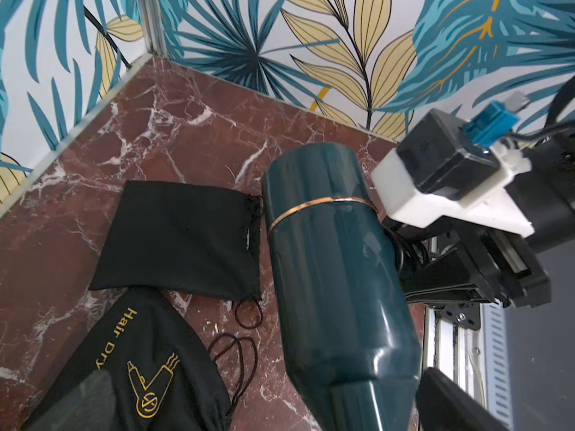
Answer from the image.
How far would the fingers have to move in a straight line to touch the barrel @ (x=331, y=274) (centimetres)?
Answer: 6.1 cm
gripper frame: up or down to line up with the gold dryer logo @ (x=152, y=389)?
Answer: Down
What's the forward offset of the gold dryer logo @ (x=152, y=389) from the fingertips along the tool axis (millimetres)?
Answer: 174 mm
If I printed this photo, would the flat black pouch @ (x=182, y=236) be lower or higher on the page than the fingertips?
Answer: Higher
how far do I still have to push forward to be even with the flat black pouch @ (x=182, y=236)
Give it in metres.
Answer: 0.368 m
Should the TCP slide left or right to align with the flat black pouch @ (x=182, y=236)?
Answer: Left
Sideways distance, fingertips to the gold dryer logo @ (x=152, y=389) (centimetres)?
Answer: 13.2 cm to the left
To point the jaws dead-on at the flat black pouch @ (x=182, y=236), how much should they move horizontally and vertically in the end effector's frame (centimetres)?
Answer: 13.4 cm to the left; 18.3 cm down
